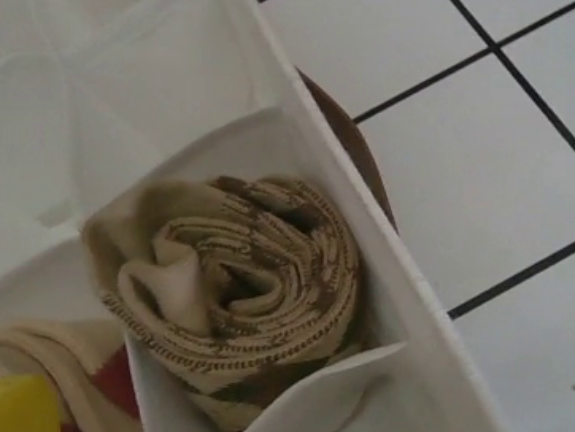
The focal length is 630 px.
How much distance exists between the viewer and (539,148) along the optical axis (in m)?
0.25

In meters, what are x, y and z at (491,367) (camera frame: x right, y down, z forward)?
(0.074, 0.055, 0.223)

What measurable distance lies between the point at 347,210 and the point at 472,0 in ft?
0.59

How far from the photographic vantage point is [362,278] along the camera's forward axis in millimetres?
165

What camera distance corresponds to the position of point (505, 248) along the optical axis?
0.24m

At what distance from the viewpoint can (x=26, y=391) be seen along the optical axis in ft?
0.30

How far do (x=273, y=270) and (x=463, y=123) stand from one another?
0.14 m

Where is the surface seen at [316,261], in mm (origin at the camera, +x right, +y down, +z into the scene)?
(8, 12, 169)

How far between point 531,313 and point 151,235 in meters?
0.14

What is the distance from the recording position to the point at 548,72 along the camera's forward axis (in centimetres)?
26.5

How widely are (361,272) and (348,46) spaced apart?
6.79 inches

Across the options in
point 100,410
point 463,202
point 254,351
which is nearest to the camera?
point 254,351

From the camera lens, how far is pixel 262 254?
0.17m

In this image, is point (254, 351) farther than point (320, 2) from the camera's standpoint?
No

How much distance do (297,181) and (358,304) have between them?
40 millimetres

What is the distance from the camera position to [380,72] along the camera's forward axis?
11.56 inches

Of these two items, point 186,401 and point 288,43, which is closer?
point 186,401

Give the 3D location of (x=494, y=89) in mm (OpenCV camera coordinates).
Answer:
(93, -56, 270)

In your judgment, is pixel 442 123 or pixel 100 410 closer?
pixel 100 410

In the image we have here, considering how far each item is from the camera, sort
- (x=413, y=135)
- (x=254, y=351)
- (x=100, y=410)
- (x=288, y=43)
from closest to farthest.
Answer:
(x=254, y=351), (x=100, y=410), (x=413, y=135), (x=288, y=43)

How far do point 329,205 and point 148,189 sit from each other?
0.162 feet

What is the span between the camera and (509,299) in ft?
0.76

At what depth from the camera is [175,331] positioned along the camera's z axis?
0.16 metres
